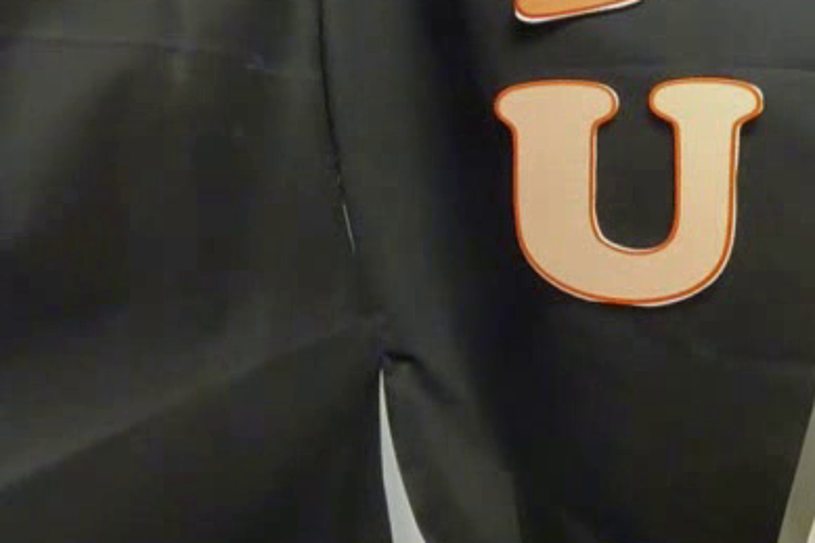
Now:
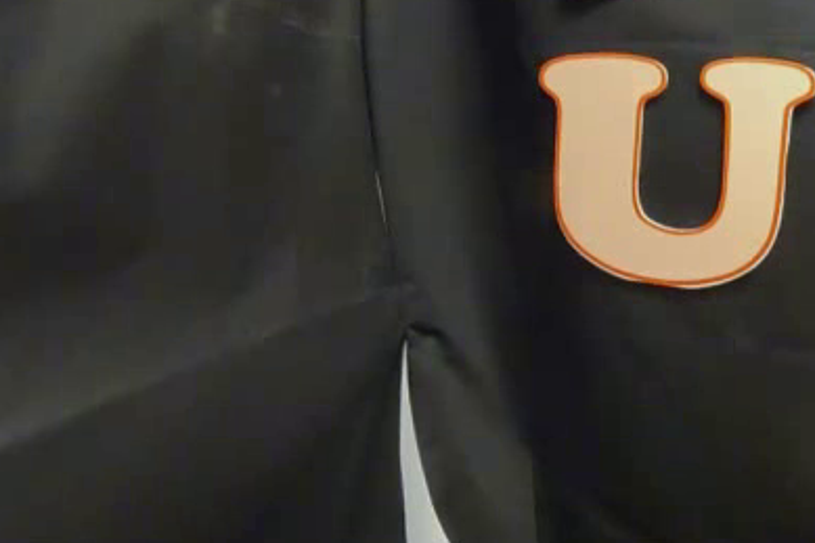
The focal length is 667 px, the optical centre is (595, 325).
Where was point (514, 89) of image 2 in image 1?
[473, 118]
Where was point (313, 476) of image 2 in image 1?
[298, 501]
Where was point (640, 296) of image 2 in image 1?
[603, 316]
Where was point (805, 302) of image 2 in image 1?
[761, 314]
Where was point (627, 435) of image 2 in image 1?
[600, 449]
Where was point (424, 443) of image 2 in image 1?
[405, 465]
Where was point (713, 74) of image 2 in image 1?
[661, 96]
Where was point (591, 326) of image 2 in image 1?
[558, 345]
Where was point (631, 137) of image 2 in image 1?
[586, 162]
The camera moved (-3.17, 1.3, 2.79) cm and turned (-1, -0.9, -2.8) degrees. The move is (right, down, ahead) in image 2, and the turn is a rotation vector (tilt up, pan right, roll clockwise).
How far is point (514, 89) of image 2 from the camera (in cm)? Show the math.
Same point in image 1: (473, 118)
Lens distortion: too large to triangulate
Estimated depth: about 83.3 cm
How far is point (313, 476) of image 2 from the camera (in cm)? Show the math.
Same point in image 1: (298, 501)
Lens distortion: too large to triangulate
Estimated depth: about 72.0 cm
